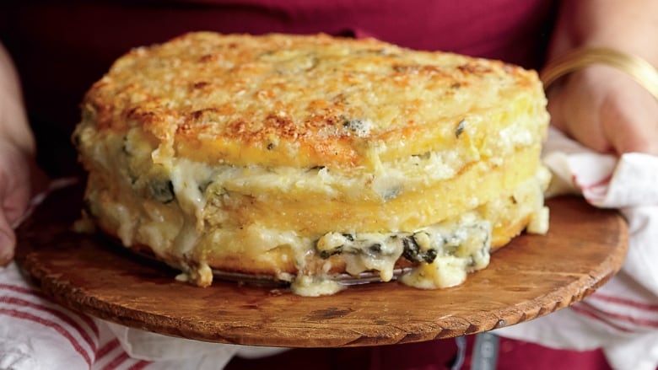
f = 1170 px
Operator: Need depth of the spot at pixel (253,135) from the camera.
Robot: 58.5 cm
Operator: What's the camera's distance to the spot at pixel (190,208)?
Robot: 59.8 cm
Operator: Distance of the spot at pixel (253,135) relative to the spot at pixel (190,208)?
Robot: 5.1 cm
